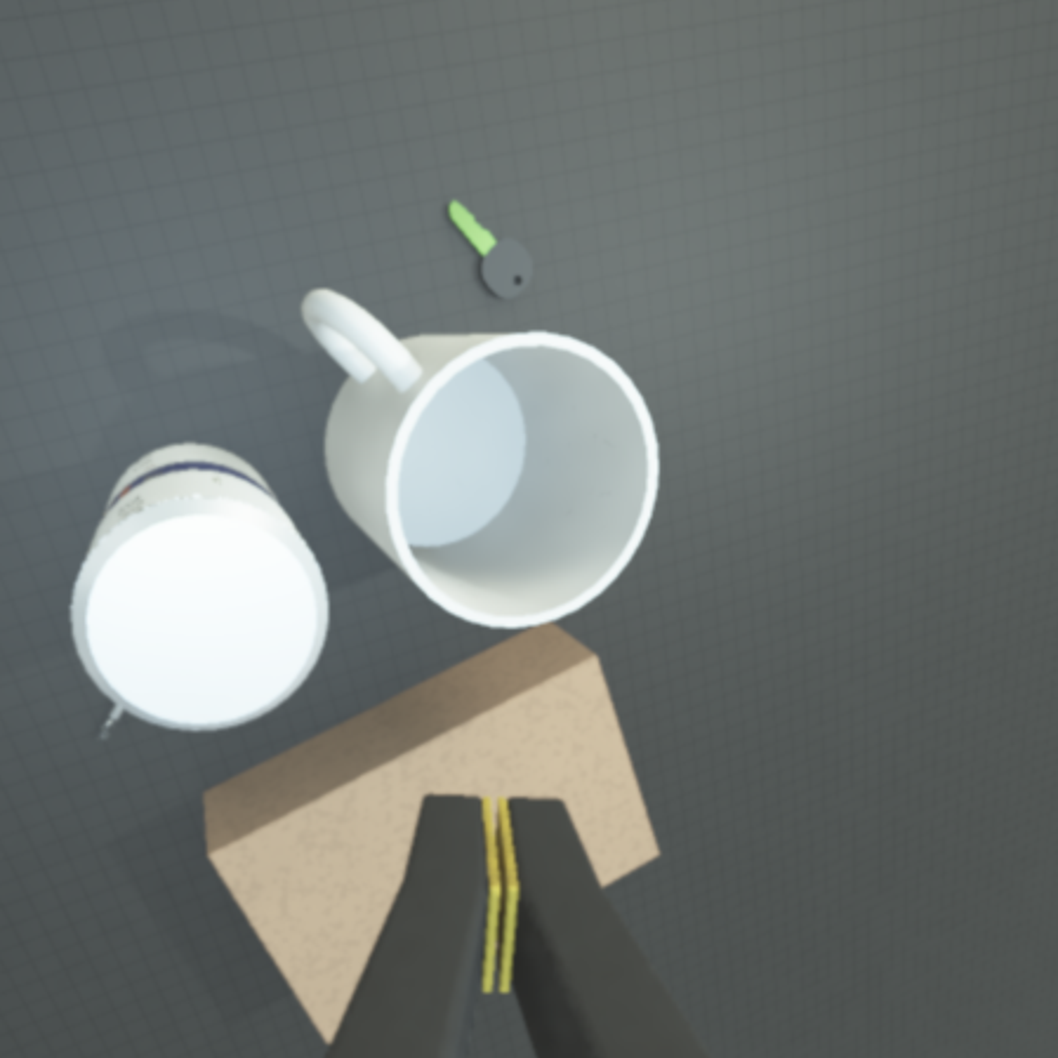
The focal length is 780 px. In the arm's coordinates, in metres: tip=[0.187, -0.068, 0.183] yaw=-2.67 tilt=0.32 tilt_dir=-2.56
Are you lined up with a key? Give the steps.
Key: pixel (496, 255)
Going straight down, the gripper lands at: (284, 517)
Error right in the image: about 0.087 m
Error up in the image: about 0.107 m
Image right, in the arm's axes = (cos(yaw), sin(yaw)) = (cos(-2.67), sin(-2.67)) = (-0.891, -0.454)
Image up, in the arm's axes = (-sin(yaw), cos(yaw)) = (0.454, -0.891)
Move = error right * image right + error up * image up = 0.087 * (-0.891, -0.454) + 0.107 * (0.454, -0.891) = (-0.029, -0.135) m
Target = tip + move = (0.187, -0.068) + (-0.029, -0.135) = (0.158, -0.203) m
Distance to move = sqrt((-0.029)^2 + (-0.135)^2) = 0.138 m
Lined up (within 0.02 m)? 0.138 >= 0.02, so no
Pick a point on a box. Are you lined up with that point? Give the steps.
Box: pixel (368, 778)
Going straight down, the gripper lands at: (284, 517)
Error right in the image: about 0.026 m
Error up in the image: about -0.099 m
Image right, in the arm's axes = (cos(yaw), sin(yaw)) = (cos(-2.67), sin(-2.67)) = (-0.891, -0.454)
Image up, in the arm's axes = (-sin(yaw), cos(yaw)) = (0.454, -0.891)
Move = error right * image right + error up * image up = 0.026 * (-0.891, -0.454) + (-0.099) * (0.454, -0.891) = (-0.068, 0.076) m
Target = tip + move = (0.187, -0.068) + (-0.068, 0.076) = (0.119, 0.008) m
Distance to move = sqrt((-0.068)^2 + 0.076^2) = 0.102 m
Lined up (within 0.02 m)? 0.102 >= 0.02, so no
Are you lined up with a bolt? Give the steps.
Bolt: pixel (109, 722)
Going straight down, the gripper lands at: (284, 517)
Error right in the image: about -0.075 m
Error up in the image: about -0.084 m
Image right, in the arm's axes = (cos(yaw), sin(yaw)) = (cos(-2.67), sin(-2.67)) = (-0.891, -0.454)
Image up, in the arm's axes = (-sin(yaw), cos(yaw)) = (0.454, -0.891)
Move = error right * image right + error up * image up = -0.075 * (-0.891, -0.454) + (-0.084) * (0.454, -0.891) = (0.029, 0.109) m
Target = tip + move = (0.187, -0.068) + (0.029, 0.109) = (0.216, 0.041) m
Distance to move = sqrt(0.029^2 + 0.109^2) = 0.113 m
Lined up (within 0.02 m)? 0.113 >= 0.02, so no
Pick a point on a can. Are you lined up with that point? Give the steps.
Can: pixel (196, 594)
Going straight down, the gripper lands at: (284, 517)
Error right in the image: about -0.038 m
Error up in the image: about 0.006 m, after correcting for the viewing angle (in raw pixels, the point is below the landing spot)
Image right, in the arm's axes = (cos(yaw), sin(yaw)) = (cos(-2.67), sin(-2.67)) = (-0.891, -0.454)
Image up, in the arm's axes = (-sin(yaw), cos(yaw)) = (0.454, -0.891)
Move = error right * image right + error up * image up = -0.038 * (-0.891, -0.454) + 0.006 * (0.454, -0.891) = (0.037, 0.012) m
Target = tip + move = (0.187, -0.068) + (0.037, 0.012) = (0.224, -0.056) m
Distance to move = sqrt(0.037^2 + 0.012^2) = 0.039 m
Lined up (within 0.02 m)? 0.039 >= 0.02, so no
